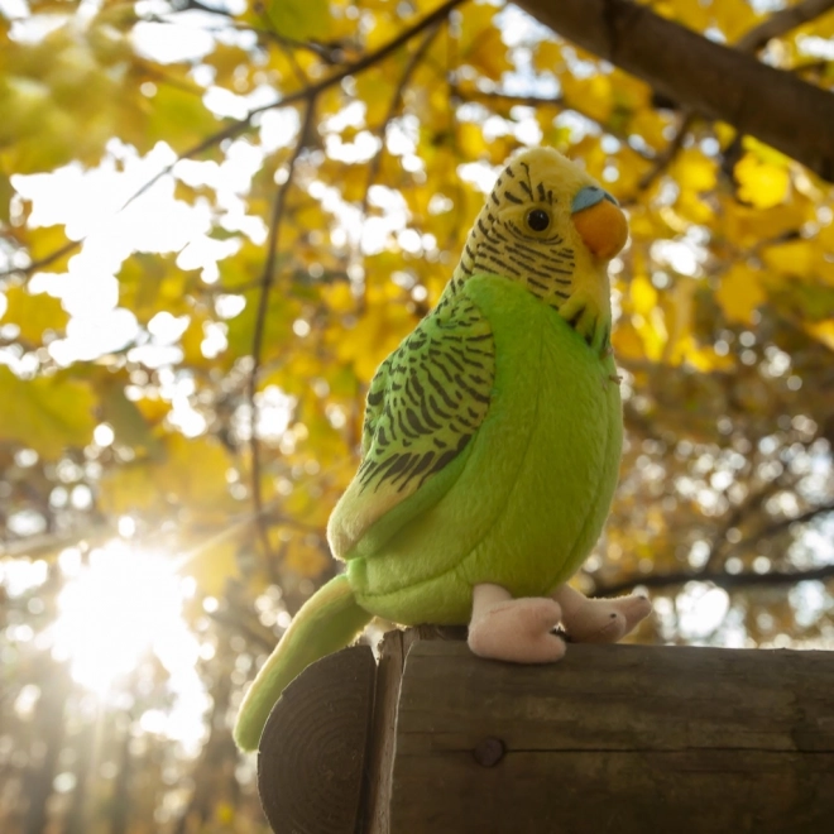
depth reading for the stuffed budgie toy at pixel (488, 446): 32.5 centimeters
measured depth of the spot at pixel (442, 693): 29.6 centimeters
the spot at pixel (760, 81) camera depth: 48.7 centimeters
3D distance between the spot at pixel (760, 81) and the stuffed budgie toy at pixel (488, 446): 25.7 centimeters
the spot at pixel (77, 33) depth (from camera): 43.2 centimeters
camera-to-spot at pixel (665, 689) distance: 30.5 centimeters
